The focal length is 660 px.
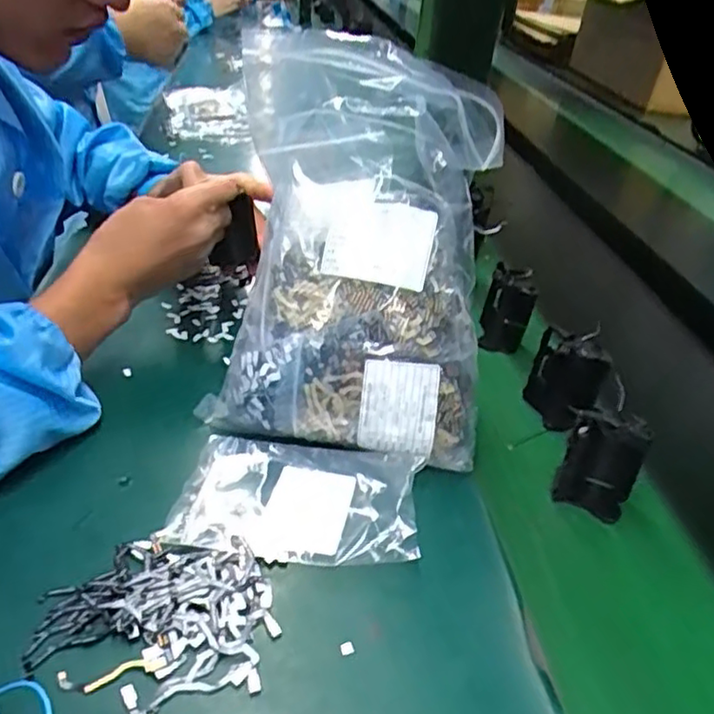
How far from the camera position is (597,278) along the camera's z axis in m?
0.98

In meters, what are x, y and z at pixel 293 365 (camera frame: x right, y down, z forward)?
(-0.041, 0.005, 0.421)

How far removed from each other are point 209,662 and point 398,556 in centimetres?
11.3

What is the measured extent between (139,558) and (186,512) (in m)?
0.04

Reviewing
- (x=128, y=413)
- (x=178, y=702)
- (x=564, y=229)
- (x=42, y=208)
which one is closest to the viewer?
(x=178, y=702)

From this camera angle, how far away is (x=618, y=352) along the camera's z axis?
1.02 metres

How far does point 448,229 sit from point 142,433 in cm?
25.3

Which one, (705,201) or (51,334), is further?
(705,201)

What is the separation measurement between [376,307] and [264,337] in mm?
79

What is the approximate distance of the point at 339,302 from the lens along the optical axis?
412 millimetres

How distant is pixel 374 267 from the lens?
40.3 centimetres

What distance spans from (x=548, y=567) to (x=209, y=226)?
32.8 centimetres

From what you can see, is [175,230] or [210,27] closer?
[175,230]

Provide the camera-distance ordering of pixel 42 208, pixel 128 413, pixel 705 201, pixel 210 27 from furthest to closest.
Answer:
pixel 210 27
pixel 705 201
pixel 42 208
pixel 128 413

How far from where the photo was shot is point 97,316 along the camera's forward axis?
1.616 ft

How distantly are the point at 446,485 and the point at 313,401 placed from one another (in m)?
0.11

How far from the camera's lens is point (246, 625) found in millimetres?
341

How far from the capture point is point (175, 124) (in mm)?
953

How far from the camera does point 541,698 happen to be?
1.057 feet

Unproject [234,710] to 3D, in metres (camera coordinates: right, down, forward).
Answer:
(-0.057, 0.166, 0.308)

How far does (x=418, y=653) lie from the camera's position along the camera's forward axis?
0.34m

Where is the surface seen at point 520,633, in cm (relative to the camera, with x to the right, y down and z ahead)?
(8.8, 14.8, 35.4)

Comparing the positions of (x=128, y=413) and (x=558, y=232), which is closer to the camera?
(x=128, y=413)
